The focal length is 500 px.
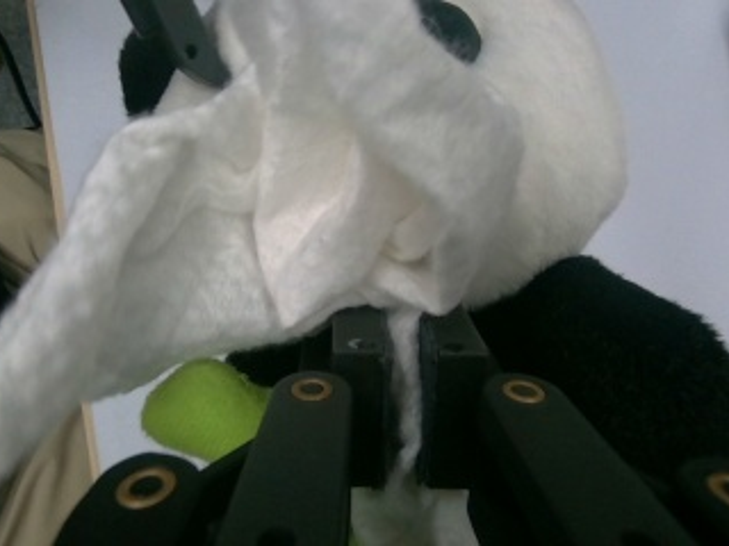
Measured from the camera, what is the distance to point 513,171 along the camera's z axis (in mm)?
89

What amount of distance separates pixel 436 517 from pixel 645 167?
23.1cm

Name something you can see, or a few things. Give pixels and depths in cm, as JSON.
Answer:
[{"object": "crumpled white wet wipe", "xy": [267, 214], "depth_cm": 9.5}]

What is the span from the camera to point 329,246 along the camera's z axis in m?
0.092

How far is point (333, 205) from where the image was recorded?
0.092m

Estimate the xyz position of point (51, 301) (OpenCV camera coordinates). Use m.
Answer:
(-0.052, 0.005, 0.080)

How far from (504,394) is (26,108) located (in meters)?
1.254

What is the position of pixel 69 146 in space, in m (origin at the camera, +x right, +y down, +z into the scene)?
(-0.154, -0.066, 0.249)

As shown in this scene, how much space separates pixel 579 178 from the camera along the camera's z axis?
0.312ft

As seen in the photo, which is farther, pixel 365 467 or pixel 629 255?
pixel 629 255

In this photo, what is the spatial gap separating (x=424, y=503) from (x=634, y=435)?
0.038m

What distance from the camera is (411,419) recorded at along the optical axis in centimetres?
8.6

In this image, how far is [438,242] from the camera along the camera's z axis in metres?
0.089

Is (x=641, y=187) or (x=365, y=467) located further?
(x=641, y=187)

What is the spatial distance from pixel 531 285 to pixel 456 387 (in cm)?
4.1

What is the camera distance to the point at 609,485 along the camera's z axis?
2.09 inches

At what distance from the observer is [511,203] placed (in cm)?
9.2
